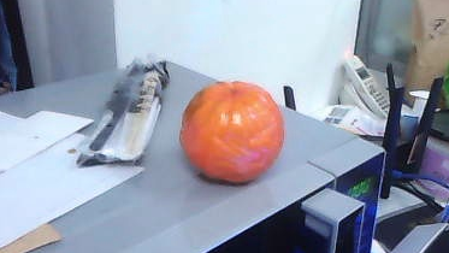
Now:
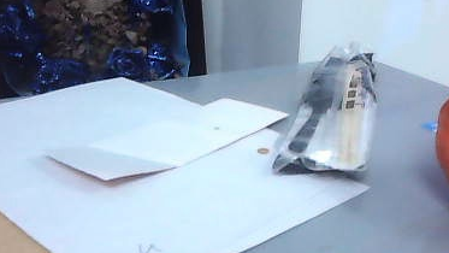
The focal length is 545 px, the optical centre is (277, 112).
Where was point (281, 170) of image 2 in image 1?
[83, 164]
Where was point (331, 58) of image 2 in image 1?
[133, 68]
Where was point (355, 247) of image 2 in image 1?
[126, 207]
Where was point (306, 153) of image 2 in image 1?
[101, 150]
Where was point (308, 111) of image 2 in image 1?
[110, 116]
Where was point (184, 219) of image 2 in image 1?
[13, 205]
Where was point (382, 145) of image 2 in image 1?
[160, 137]
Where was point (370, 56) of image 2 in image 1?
[164, 63]
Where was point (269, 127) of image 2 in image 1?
[78, 131]
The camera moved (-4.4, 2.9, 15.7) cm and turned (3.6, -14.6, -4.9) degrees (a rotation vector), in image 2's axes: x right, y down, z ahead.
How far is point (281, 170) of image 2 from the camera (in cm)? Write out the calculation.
In image 1: (83, 164)
Lens distortion: small
Without the rotation = (83, 164) rotated by (-3.6, 14.6, 4.9) degrees = (224, 185)
Disparity in x = 224 − 281 = -57 px
Pixels from centre = 224 − 277 = -53 px
Depth = (focal length × move right − pixels from centre × move ahead) ÷ disparity = (545 × (-4.4) − (-53) × 15.7) ÷ (-57) = (-2398 − (-832.1)) ÷ (-57) = -1565.9 ÷ (-57) = 27.5 cm
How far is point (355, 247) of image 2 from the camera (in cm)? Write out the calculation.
In image 1: (126, 207)
Lens distortion: small
Without the rotation = (126, 207) rotated by (-3.6, 14.6, 4.9) degrees = (259, 231)
Disparity in x = 259 − 355 = -96 px
Pixels from centre = 259 − 277 = -18 px
Depth = (focal length × move right − pixels from centre × move ahead) ÷ disparity = (545 × (-4.4) − (-18) × 15.7) ÷ (-96) = (-2398 − (-282.6)) ÷ (-96) = -2115.4 ÷ (-96) = 22.0 cm
